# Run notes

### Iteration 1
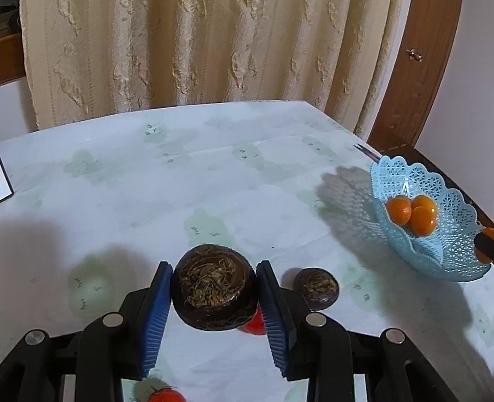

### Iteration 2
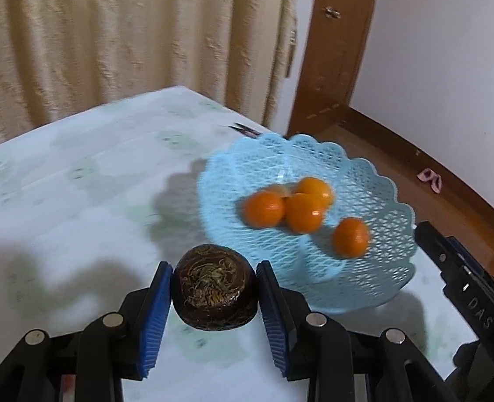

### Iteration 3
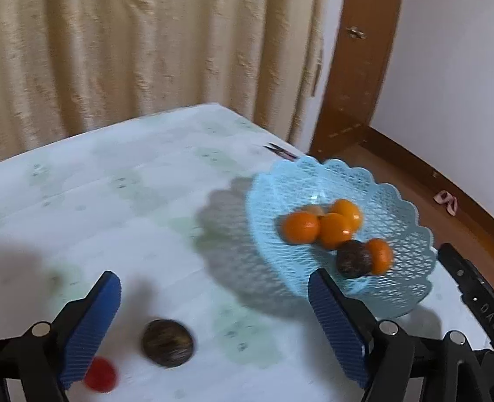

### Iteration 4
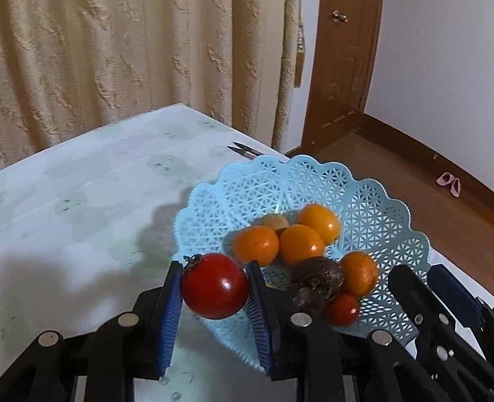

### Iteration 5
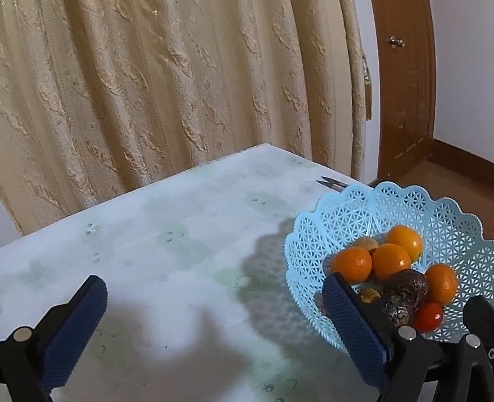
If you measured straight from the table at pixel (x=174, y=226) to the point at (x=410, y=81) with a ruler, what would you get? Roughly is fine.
1.80 m
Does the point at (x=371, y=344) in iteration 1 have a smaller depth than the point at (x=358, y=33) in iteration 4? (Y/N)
Y
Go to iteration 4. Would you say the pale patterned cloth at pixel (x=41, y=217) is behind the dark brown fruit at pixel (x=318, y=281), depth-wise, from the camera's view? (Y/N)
Y
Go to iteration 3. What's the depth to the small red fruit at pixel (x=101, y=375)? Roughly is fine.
0.14 m
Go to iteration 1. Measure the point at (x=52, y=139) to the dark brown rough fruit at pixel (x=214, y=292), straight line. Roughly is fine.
0.36 m
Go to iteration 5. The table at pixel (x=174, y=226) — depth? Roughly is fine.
0.37 m
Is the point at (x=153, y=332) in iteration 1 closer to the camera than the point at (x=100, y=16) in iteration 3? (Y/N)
Y
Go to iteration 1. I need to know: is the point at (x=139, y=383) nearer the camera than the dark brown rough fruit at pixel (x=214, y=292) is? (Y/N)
N
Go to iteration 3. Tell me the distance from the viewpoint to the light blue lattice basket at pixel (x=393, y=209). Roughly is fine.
0.31 m
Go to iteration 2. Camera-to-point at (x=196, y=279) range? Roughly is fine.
0.11 m
